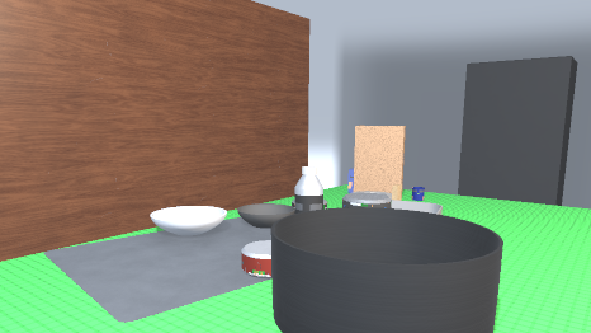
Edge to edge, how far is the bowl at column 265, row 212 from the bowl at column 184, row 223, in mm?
28 mm

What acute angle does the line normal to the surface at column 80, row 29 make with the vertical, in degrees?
90°

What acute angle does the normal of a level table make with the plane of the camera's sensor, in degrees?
6°

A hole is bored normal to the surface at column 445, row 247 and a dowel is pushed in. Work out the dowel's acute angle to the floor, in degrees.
1°

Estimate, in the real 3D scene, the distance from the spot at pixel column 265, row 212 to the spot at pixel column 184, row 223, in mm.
236 mm

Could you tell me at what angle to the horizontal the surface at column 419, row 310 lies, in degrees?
89°

